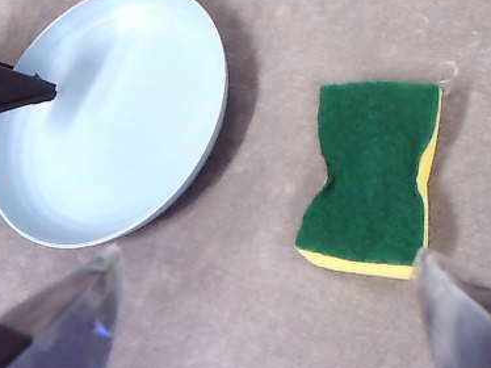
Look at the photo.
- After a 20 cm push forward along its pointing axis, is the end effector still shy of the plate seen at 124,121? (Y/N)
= Y
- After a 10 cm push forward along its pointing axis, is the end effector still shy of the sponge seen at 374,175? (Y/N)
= Y
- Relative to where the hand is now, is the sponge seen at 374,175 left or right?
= right
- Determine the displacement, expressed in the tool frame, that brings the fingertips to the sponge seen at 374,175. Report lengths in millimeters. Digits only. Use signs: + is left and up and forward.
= [-54, -50, +166]
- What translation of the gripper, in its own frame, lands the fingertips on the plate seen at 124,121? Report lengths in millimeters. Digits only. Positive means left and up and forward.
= [+105, -61, +290]
